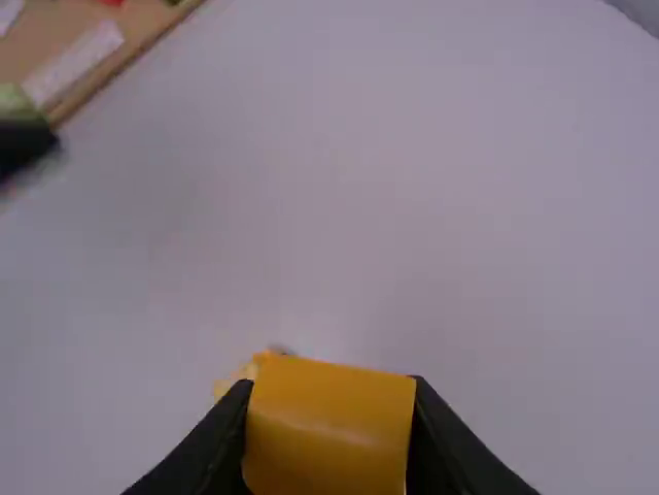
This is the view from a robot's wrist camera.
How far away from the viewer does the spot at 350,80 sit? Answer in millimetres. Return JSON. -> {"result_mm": 323}
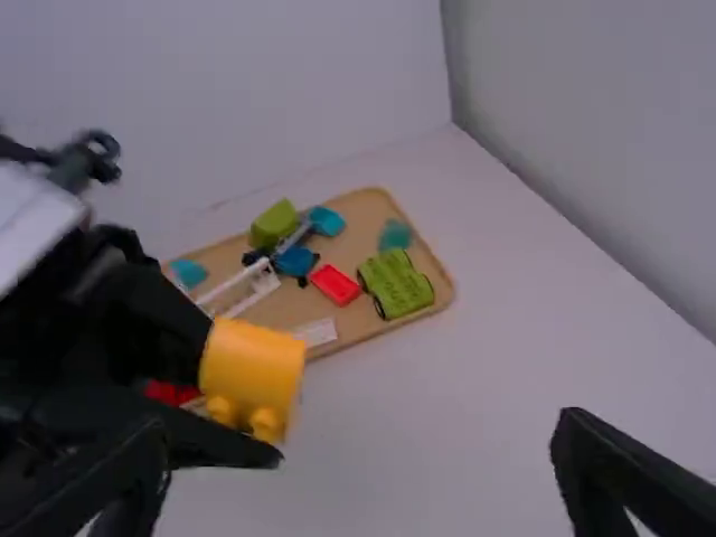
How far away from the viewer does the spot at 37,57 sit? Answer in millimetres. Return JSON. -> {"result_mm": 564}
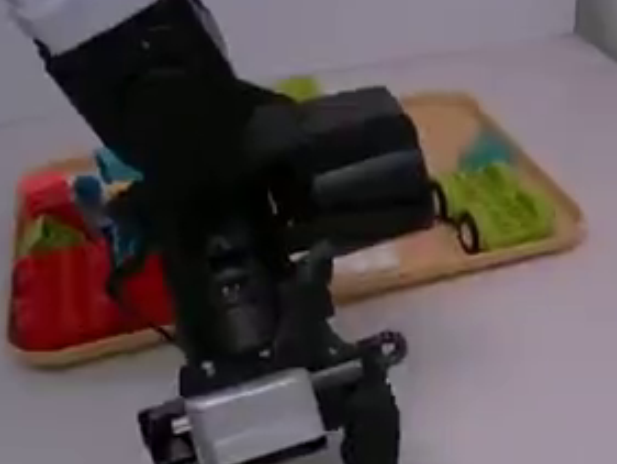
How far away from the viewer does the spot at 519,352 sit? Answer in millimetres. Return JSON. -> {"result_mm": 479}
